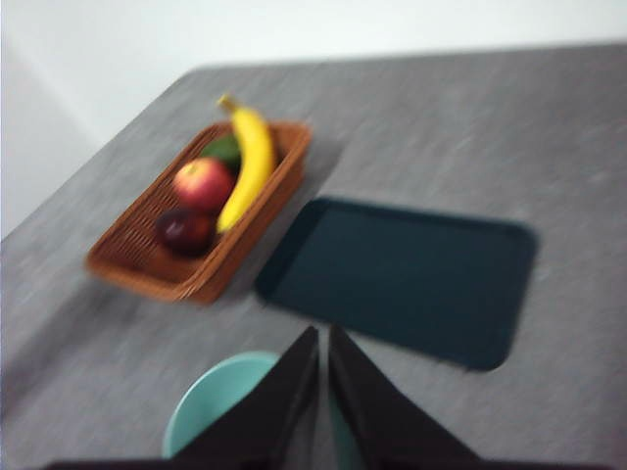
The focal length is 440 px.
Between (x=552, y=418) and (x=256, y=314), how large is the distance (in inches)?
11.27

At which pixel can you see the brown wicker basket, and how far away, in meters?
[142, 258], 0.581 meters

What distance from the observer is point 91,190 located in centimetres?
77.1

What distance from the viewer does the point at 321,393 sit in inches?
15.40

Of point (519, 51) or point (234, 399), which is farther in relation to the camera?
point (519, 51)

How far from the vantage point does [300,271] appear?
492mm

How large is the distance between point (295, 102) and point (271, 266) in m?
0.364

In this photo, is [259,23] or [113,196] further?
[259,23]

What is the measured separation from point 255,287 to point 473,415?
0.843ft

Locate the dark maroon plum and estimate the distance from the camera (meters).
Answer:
(184,230), 0.518 meters

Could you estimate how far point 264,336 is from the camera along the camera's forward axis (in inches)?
17.86

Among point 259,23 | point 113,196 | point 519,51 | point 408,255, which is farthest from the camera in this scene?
point 259,23

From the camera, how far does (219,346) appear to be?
46.3 cm

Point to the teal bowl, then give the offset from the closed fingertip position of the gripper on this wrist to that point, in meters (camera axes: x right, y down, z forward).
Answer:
[220, 397], offset (-0.087, 0.111, 0.257)

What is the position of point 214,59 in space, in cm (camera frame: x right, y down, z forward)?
(-23.2, -37.8, 96.0)

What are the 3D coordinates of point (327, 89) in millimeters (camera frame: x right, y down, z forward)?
(11, -246, 753)

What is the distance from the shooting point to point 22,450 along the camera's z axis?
0.452 m

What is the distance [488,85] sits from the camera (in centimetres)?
61.6

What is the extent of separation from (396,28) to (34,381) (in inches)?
27.92

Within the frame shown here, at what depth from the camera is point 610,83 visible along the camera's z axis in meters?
0.541

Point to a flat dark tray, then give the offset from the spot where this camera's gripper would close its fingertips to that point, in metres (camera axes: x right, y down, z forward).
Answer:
(402, 275), offset (0.080, 0.013, 0.322)
